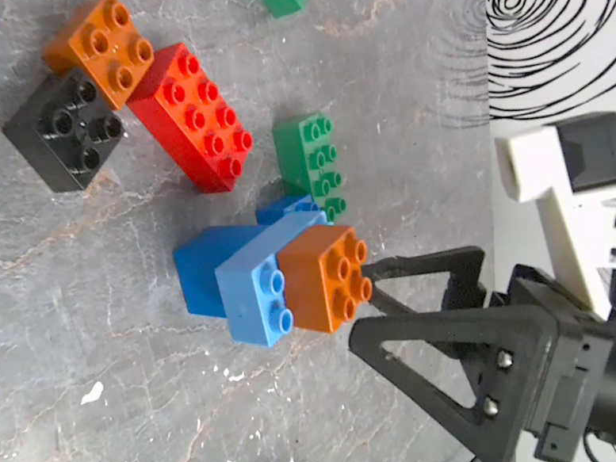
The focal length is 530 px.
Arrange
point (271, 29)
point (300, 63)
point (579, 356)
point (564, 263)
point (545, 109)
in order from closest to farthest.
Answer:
point (579, 356) → point (564, 263) → point (271, 29) → point (300, 63) → point (545, 109)

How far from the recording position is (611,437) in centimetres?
31.1

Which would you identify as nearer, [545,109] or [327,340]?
[327,340]

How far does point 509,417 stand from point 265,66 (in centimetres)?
20.7

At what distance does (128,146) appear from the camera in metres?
0.223

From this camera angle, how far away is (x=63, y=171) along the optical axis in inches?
6.91

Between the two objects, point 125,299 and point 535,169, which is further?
point 535,169

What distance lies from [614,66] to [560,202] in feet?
1.801

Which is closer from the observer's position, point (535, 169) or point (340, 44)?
point (535, 169)

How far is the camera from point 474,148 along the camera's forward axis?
2.268 feet

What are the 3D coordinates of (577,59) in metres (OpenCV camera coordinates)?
(0.316, -0.203, 0.767)

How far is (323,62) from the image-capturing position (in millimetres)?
383

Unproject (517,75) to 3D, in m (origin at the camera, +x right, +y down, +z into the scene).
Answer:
(0.260, -0.195, 0.798)

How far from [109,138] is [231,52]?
0.124 meters

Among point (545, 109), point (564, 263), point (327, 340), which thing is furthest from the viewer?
point (545, 109)

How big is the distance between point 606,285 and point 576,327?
4.9cm

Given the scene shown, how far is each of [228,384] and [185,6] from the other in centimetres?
18.6

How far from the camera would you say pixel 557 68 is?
2.549ft

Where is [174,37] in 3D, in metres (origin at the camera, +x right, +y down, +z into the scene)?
(-0.066, -0.089, 0.251)

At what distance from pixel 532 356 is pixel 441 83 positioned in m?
0.396

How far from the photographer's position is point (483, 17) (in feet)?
2.427

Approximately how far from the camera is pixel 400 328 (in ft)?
0.880

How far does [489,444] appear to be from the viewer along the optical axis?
0.857 ft
